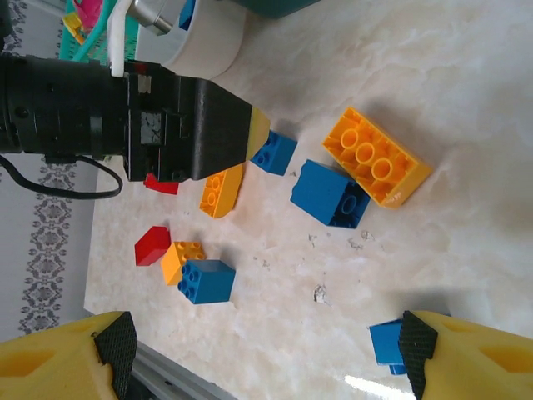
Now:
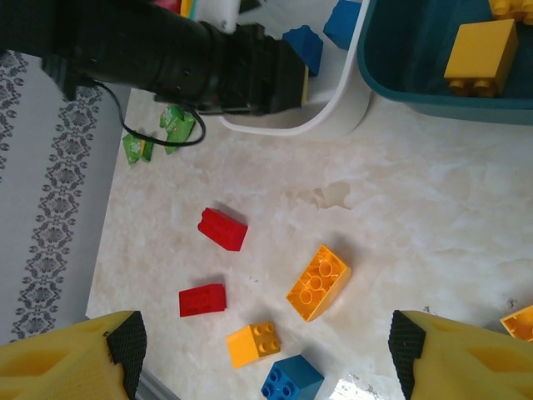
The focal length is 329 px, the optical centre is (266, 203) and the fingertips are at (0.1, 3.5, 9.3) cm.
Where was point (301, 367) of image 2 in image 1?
[212, 263]
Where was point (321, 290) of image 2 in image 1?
[219, 186]
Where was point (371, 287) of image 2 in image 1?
[258, 176]
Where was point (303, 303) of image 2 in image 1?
[210, 205]
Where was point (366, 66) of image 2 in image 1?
out of view
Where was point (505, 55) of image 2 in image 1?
out of view
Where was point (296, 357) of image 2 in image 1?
[214, 260]
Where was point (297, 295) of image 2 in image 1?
[206, 201]
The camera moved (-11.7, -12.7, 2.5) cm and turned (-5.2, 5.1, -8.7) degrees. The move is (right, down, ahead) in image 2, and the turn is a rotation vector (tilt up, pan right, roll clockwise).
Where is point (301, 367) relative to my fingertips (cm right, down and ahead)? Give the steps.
Same point in image 1: (212, 263)
Lens distortion: small
Corrected for the turn = (212, 263) rotated by (5.2, -5.1, 8.7) degrees = (176, 222)
Disparity in y = 222 - 367 = -145 px
Pixels from centre = 222 - 203 = 19 px
Depth = (focal length * move down - pixels from centre * move ahead) / disparity = (329 * (-12.7) - 19 * 2.5) / (-145) = (-4178.3 - 47.5) / (-145) = -4225.8 / (-145) = 29.1 cm
Right of the camera = (x - centre x) * depth / focal length = (301 - 266) * 29.1 / 329 = 3.1 cm
Down from the camera = (y - centre y) * depth / focal length = (367 - 203) * 29.1 / 329 = 14.5 cm
Offset = (right, down, depth) - fingertips = (3.1, 14.5, 29.1) - (0.1, 3.5, 9.3) = (3.0, 11.0, 19.8) cm
Between the fingers? no
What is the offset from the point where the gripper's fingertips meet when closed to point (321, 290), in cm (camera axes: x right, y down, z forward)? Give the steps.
Same point in image 1: (219, 186)
Lens distortion: small
Corrected for the turn = (219, 186) rotated by (5.2, -5.1, 8.7) degrees = (194, 146)
Disparity in y = 146 - 290 = -144 px
Pixels from centre = 146 - 203 = -57 px
Depth = (focal length * move down - pixels from centre * move ahead) / disparity = (329 * (-12.7) - (-57) * 2.5) / (-144) = (-4178.3 - (-142.5)) / (-144) = -4035.8 / (-144) = 28.0 cm
Right of the camera = (x - centre x) * depth / focal length = (321 - 266) * 28.0 / 329 = 4.7 cm
Down from the camera = (y - centre y) * depth / focal length = (290 - 203) * 28.0 / 329 = 7.4 cm
Offset = (right, down, depth) - fingertips = (4.7, 7.4, 28.0) - (0.1, 3.5, 9.3) = (4.6, 3.9, 18.7) cm
Between the fingers? no
